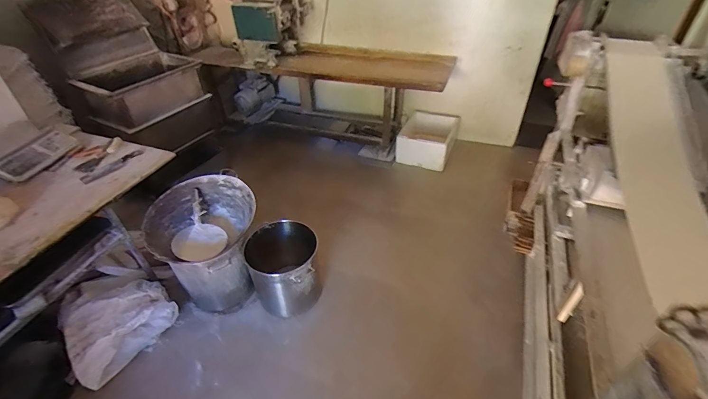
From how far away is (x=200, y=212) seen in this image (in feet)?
5.688

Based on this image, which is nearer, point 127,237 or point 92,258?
point 92,258

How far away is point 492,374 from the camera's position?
60.20 inches

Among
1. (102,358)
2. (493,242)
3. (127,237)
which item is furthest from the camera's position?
(493,242)

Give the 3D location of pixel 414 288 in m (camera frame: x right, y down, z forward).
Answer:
(0.323, 0.476, 1.881)

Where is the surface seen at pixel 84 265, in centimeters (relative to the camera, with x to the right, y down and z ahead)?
(-110.5, 27.2, 143.6)

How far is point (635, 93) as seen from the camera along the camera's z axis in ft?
4.315

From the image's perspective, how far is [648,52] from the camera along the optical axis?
143.5cm

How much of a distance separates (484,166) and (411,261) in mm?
999

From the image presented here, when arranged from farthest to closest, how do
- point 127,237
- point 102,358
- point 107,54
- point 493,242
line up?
point 107,54
point 493,242
point 127,237
point 102,358

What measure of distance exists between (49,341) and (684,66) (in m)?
2.856

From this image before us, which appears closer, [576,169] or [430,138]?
[576,169]

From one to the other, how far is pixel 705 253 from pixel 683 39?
6.056 ft

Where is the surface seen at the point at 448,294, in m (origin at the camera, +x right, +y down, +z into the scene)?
(0.499, 0.499, 1.844)

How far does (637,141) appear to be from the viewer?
1.164 m

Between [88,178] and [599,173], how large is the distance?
79.62 inches

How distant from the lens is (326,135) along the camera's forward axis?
9.080 ft

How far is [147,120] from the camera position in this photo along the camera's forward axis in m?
2.124

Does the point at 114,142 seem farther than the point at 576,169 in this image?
Yes

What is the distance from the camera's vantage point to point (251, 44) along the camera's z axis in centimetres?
232.7

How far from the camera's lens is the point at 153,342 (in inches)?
62.03

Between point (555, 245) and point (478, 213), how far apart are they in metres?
0.740

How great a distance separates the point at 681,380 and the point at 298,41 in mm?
2749
